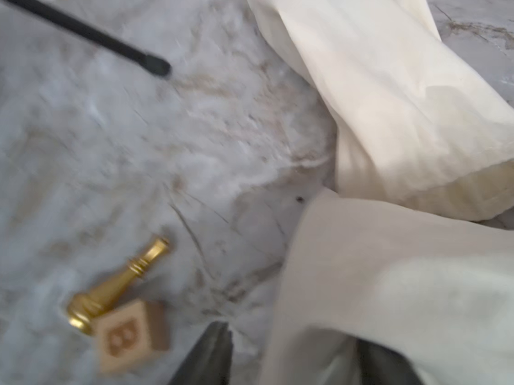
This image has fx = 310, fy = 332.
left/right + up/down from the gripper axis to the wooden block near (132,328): 9.7 centimetres left, 7.7 centimetres down
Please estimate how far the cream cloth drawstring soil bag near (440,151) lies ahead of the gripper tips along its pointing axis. about 12.7 centimetres
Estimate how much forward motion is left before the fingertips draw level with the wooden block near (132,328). about 5.9 centimetres
